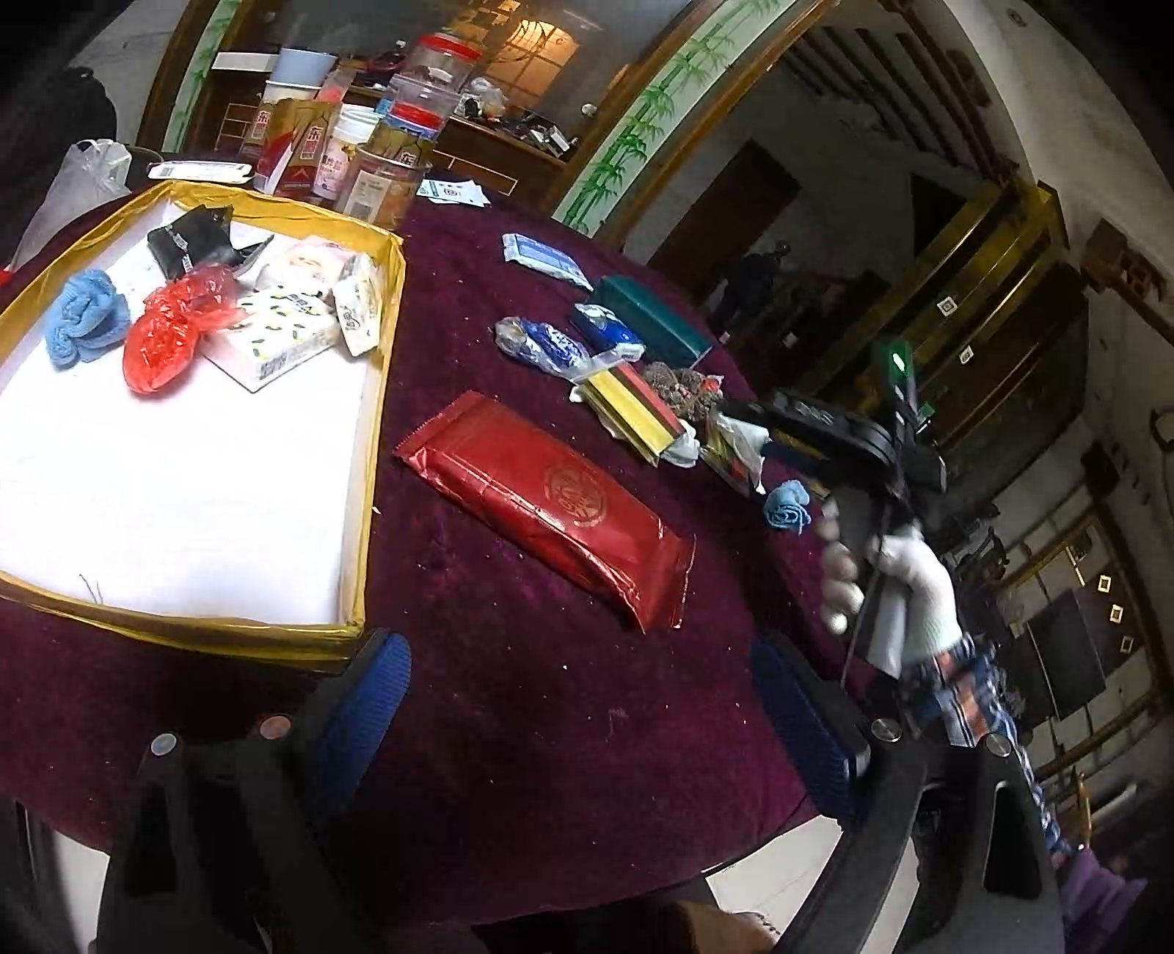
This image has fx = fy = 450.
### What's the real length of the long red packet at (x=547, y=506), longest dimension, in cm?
16.9cm end to end.

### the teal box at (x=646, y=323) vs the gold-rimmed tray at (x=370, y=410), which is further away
It's the teal box.

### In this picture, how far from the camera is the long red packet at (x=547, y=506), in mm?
Approximately 224mm.

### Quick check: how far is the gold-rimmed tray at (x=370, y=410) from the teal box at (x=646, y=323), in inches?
Close to 14.4in.

